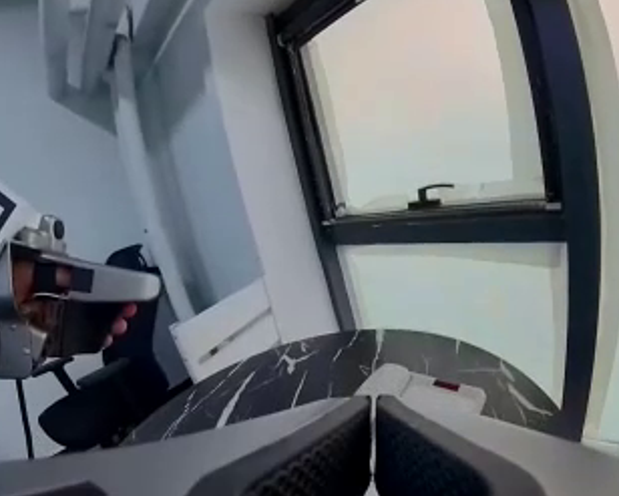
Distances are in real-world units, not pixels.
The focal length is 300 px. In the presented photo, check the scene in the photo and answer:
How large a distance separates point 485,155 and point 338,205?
1.996ft

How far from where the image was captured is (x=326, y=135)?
1.143m

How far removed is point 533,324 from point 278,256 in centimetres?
88.8

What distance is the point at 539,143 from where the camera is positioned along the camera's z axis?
53.5cm

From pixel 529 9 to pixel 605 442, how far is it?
4.260ft

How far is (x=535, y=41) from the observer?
46.8cm

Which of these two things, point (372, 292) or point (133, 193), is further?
point (133, 193)

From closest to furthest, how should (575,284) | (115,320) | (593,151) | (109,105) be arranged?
(115,320) < (593,151) < (575,284) < (109,105)

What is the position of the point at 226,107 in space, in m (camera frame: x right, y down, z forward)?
(-0.295, -0.474, 1.003)

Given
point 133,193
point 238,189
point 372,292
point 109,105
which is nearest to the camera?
point 238,189

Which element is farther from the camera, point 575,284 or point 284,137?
point 284,137

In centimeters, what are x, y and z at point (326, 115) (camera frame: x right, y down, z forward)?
(5.3, -50.9, 112.3)

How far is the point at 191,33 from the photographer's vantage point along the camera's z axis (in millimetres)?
1064

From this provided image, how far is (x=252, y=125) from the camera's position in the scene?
1067 millimetres

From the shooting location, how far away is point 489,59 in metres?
0.618

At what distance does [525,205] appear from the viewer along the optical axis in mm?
623

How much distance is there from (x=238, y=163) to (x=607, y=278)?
1.160 metres

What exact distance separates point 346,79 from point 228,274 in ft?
3.113

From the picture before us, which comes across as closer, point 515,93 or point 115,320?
point 115,320

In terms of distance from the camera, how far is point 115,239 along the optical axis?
1701 mm

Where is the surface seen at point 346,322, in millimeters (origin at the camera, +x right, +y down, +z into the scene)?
(156, 326, 1300)

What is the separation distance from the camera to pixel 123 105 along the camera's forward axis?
1358mm

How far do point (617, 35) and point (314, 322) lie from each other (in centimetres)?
132.1
